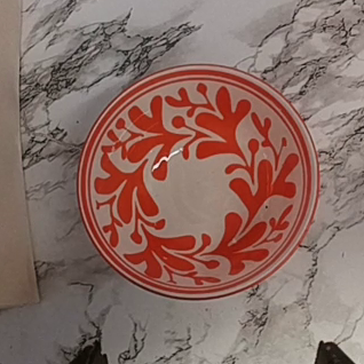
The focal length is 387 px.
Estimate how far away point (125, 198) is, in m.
0.207
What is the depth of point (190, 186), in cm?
22.2
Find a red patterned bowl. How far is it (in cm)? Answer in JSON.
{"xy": [199, 182], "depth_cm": 22.2}
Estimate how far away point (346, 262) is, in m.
0.216
